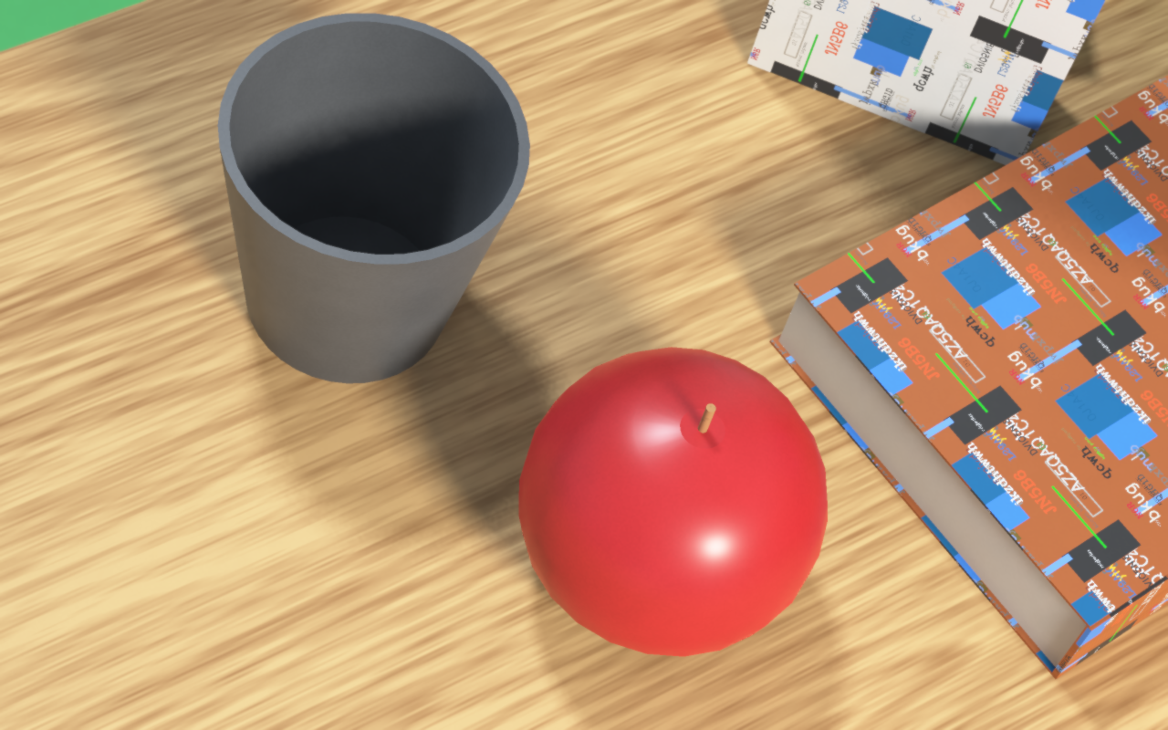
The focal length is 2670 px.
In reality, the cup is 7.9cm wide.
